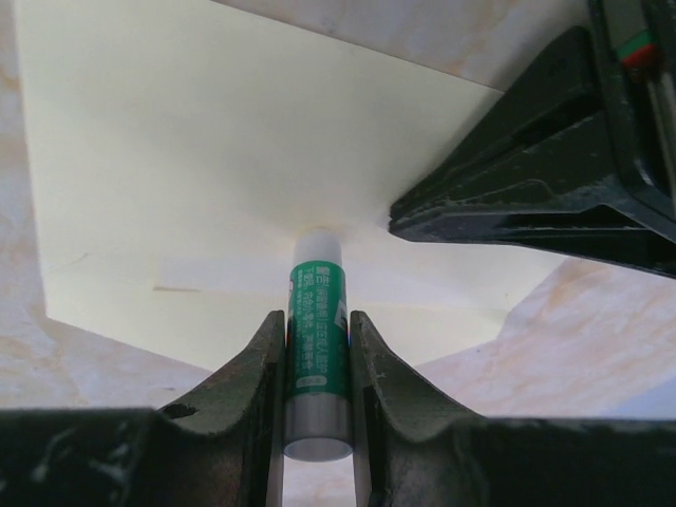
- the green glue stick at [317, 360] distance from viewpoint: 12.4 centimetres
- the point at [636, 118] distance to camera: 9.7 centimetres
- distance camera to the point at [482, 171]: 13.3 centimetres
